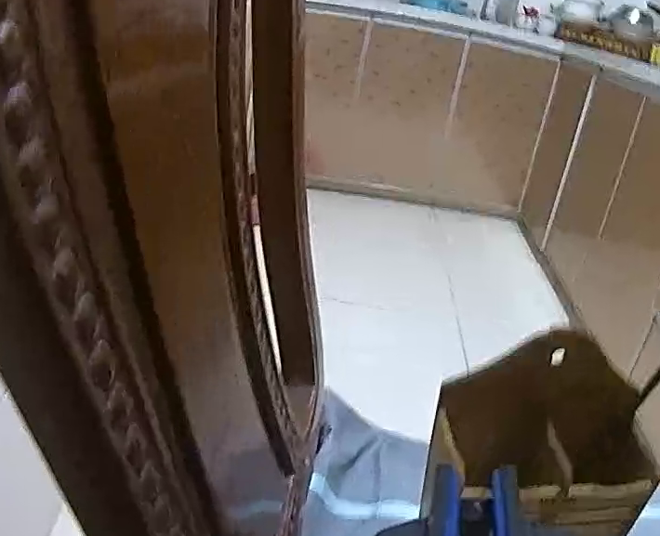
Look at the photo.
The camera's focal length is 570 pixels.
Operator: Looking at this photo, would you say the spot at <185, 432> is nearer to the camera than the wooden utensil holder at <547, 435>? True or false?
Robot: true
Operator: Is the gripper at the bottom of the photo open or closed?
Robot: Slightly open
Operator: what is distance of the grey cloth at <362, 490> to the camera
Use inches.
Robot: 17.9
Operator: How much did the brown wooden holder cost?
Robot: Can't tell from the photo
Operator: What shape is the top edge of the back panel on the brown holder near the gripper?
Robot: It rises in a curved, arch-like hump.
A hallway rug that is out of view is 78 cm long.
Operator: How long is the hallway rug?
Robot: 78 cm
